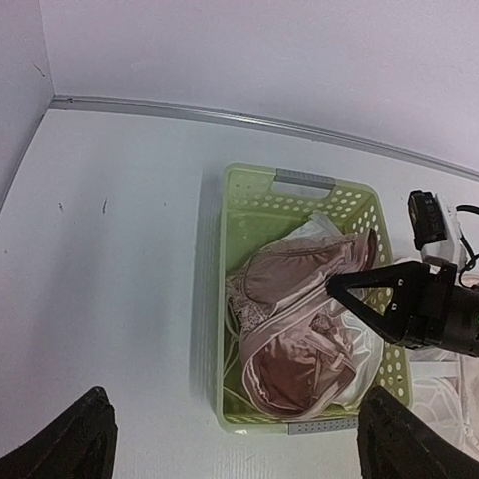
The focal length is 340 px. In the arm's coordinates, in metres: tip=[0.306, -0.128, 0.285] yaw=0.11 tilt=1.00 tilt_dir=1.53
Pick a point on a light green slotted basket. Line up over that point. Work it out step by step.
Light green slotted basket: pixel (259, 214)
Where the gripper would land: (177, 415)
Error right in the picture ≈ 0.091 m
Error up in the picture ≈ 0.259 m
Picture right, in the arm's axes = (cos(yaw), sin(yaw)) = (cos(0.11), sin(0.11)) = (0.994, 0.110)
Picture up, in the arm's axes = (-sin(yaw), cos(yaw)) = (-0.110, 0.994)
Move = error right × picture right + error up × picture up = 0.091 × (0.994, 0.110) + 0.259 × (-0.110, 0.994) = (0.062, 0.267) m
New position = tip + move = (0.306, -0.128) + (0.062, 0.267) = (0.368, 0.139) m
Distance to move = √(0.062² + 0.267²) = 0.274 m
Lined up before moving (within 0.02 m)? 0.274 ≥ 0.02, so no
